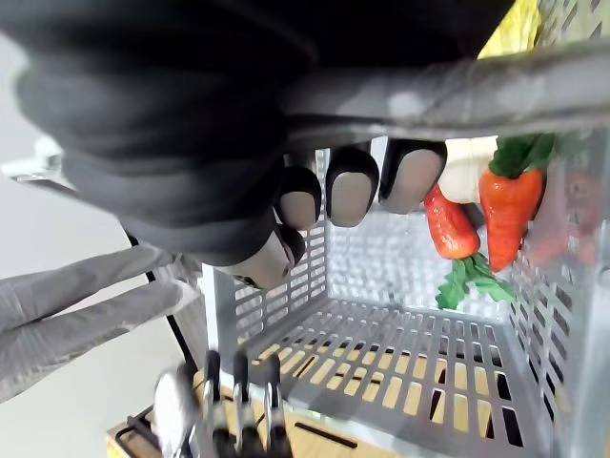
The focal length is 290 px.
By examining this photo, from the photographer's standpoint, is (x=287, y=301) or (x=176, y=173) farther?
(x=287, y=301)

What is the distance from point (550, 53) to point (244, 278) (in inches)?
3.71

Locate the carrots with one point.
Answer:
(505,205)

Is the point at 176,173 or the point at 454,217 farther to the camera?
the point at 454,217

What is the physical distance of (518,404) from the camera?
0.211 m

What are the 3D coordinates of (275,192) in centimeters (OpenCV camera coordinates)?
(-0.5, -1.2, 7.4)

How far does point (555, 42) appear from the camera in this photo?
149 mm

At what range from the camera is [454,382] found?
24.3 centimetres

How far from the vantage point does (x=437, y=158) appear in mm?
81

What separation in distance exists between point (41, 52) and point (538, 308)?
265 millimetres

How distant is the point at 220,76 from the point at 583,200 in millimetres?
150

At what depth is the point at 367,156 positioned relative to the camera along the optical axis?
0.090m

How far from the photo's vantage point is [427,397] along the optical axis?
0.759 feet

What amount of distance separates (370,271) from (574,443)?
26.6 cm

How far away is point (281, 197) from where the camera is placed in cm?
9.8

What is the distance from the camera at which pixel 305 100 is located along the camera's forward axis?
61 mm

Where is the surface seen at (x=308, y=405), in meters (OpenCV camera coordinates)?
(0.009, 0.133, 0.232)

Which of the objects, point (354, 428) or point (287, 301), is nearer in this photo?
point (354, 428)
